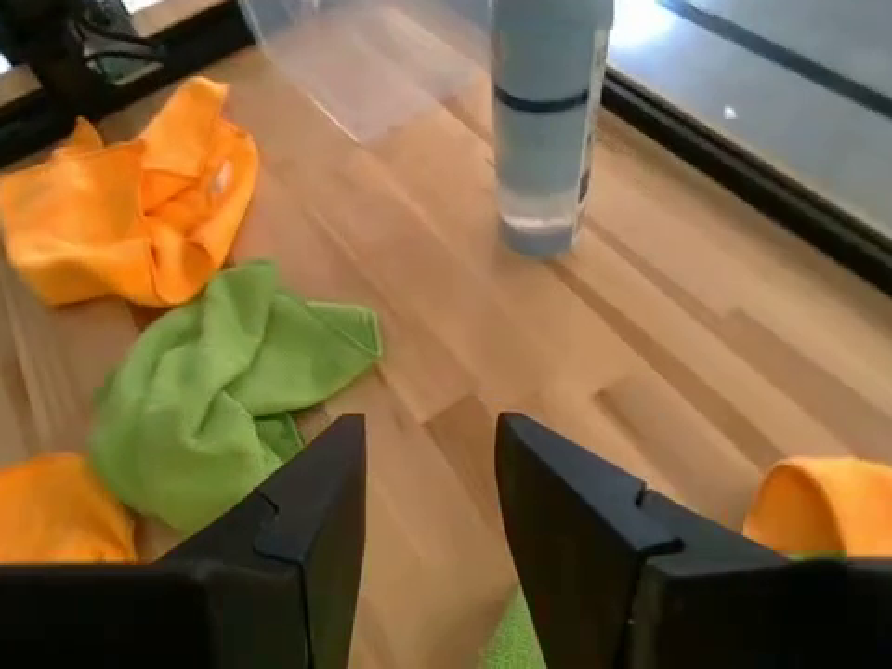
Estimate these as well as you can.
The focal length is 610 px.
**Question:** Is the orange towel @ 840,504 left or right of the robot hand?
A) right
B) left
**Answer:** A

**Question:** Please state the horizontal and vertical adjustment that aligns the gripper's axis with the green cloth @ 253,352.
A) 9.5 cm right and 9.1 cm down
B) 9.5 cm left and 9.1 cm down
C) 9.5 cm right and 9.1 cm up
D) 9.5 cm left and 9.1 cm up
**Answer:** B

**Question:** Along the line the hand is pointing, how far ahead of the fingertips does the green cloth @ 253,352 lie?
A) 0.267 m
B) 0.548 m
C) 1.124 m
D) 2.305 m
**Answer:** A

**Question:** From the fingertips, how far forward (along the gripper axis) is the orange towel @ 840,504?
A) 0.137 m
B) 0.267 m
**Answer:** A

